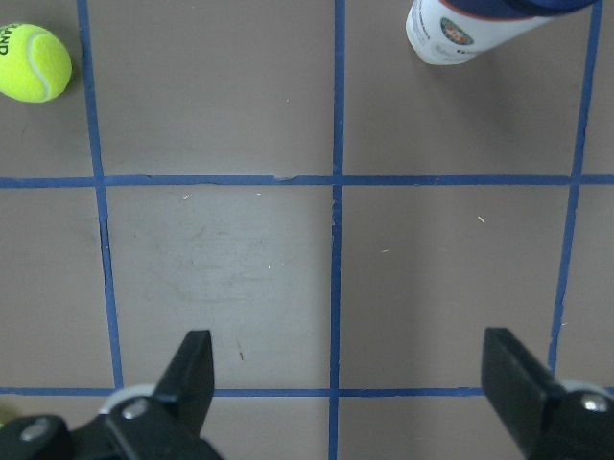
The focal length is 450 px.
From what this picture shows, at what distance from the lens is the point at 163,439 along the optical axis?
8.5 centimetres

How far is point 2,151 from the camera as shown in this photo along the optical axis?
0.44 m

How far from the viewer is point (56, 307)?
0.48 meters

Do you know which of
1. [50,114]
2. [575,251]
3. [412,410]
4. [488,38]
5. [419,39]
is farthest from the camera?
[412,410]

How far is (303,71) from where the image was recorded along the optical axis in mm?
427

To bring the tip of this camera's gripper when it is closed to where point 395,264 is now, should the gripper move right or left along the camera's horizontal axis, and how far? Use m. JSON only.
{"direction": "right", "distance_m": 0.073}

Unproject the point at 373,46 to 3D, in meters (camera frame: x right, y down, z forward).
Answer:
(0.055, -0.172, 0.423)

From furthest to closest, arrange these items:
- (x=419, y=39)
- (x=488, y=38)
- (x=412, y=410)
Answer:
(x=412, y=410)
(x=419, y=39)
(x=488, y=38)

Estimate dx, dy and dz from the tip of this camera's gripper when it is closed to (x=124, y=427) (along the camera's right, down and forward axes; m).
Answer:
(-0.051, 0.003, -0.067)

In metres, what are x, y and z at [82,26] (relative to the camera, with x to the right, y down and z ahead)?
(-0.217, -0.189, 0.417)

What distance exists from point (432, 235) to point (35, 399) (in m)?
0.47

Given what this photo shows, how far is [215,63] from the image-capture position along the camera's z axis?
1.395ft

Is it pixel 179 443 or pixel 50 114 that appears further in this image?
pixel 50 114

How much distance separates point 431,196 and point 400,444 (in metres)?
0.29

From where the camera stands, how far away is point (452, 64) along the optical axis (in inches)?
16.77

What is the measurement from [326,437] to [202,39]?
1.452ft

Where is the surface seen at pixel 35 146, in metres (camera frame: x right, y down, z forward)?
(-0.275, -0.081, 0.441)

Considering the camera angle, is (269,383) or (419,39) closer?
(419,39)

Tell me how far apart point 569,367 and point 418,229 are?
0.771 ft

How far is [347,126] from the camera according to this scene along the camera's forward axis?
43.8 cm

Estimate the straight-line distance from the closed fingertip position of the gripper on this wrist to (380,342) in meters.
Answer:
0.34

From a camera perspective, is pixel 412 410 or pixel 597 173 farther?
pixel 412 410

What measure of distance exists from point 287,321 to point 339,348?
0.06 meters

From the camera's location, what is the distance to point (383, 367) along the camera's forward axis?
1.620 ft

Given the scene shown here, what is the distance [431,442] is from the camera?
0.51 meters

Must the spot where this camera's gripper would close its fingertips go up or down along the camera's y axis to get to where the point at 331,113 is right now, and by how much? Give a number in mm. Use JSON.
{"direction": "up", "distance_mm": 150}

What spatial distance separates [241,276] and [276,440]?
0.656ft
